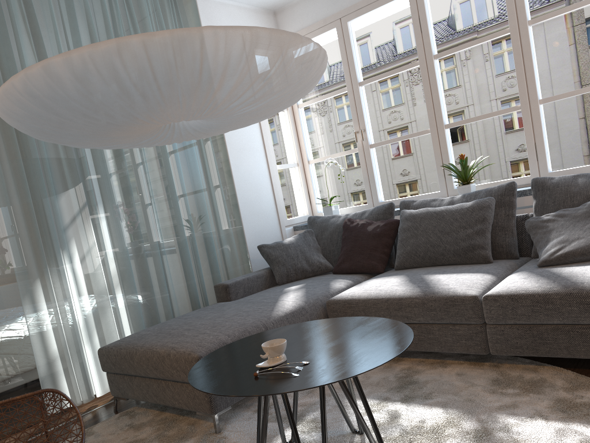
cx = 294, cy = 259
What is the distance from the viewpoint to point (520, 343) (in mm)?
2393

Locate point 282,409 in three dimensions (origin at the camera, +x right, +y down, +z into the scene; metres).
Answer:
(-0.06, 0.75, 2.57)

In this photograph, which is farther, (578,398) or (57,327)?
(57,327)

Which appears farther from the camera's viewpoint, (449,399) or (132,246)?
(132,246)

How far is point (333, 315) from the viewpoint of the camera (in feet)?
10.1

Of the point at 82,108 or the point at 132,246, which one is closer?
the point at 82,108

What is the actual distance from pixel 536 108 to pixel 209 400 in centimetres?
291

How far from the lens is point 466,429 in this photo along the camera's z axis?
201cm

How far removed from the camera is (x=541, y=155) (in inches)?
140

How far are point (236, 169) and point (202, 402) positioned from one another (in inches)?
90.2

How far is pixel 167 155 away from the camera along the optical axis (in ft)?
12.2

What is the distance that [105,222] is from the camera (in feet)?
10.9

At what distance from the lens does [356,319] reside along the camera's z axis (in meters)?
2.20

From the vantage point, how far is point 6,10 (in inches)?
116

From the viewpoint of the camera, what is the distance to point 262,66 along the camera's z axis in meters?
1.90

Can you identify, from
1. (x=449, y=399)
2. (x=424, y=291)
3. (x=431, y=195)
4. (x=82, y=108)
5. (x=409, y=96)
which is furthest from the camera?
(x=409, y=96)

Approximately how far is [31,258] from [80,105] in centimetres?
145

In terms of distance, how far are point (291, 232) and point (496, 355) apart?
2.54 m

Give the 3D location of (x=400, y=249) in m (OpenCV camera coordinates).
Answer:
(0.71, -0.07, 3.45)

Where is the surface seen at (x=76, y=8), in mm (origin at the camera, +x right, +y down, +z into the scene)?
(-1406, -1616, 3285)

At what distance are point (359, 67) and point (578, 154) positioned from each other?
26824 mm

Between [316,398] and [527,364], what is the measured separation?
1.07 metres

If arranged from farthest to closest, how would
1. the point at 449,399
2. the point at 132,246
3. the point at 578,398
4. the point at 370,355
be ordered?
the point at 132,246 > the point at 449,399 > the point at 578,398 > the point at 370,355
